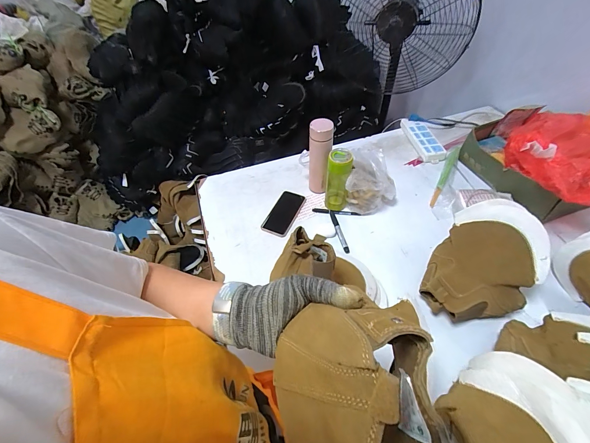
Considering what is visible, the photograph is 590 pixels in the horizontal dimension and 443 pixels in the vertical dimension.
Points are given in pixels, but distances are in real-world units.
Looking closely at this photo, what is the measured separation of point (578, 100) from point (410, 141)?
790 mm

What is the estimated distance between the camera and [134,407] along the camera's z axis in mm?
194

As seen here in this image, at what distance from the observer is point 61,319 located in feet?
0.61

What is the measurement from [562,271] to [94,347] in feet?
3.05

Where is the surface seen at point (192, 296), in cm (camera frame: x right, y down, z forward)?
(-12.0, 8.6, 33.2)

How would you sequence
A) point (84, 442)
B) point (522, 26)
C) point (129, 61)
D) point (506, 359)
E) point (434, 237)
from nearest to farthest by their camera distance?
point (84, 442) < point (506, 359) < point (434, 237) < point (522, 26) < point (129, 61)

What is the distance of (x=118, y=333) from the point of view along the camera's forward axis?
0.22 m

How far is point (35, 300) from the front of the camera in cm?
17.9

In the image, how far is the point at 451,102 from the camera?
4.583 feet

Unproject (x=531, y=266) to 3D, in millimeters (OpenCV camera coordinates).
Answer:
(478, 89, 606)

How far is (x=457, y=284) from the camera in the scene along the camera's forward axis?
0.64 meters

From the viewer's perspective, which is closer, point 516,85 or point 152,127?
point 516,85

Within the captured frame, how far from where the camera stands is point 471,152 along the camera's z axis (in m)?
0.94

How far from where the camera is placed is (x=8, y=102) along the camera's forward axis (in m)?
1.49

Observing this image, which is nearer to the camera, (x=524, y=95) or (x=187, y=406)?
(x=187, y=406)

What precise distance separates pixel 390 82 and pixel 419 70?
148 millimetres

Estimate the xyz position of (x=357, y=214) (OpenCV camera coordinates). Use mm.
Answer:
(184, -24, 868)

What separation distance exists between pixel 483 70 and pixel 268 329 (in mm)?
1480

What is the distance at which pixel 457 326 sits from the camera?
666 mm

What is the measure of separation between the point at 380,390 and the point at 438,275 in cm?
57.2

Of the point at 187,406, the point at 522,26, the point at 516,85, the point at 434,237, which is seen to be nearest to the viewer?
the point at 187,406

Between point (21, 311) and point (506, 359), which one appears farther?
point (506, 359)

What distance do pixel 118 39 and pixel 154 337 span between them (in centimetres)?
203.4
